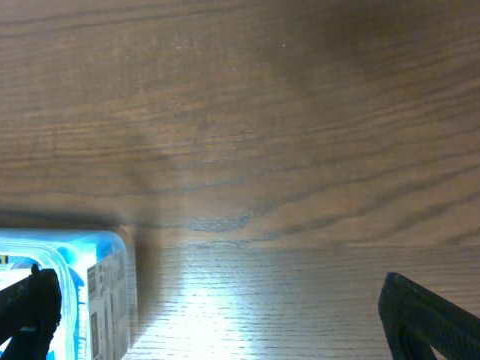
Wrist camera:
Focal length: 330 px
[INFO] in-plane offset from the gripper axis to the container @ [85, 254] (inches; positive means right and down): -4, 3
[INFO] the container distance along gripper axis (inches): 4
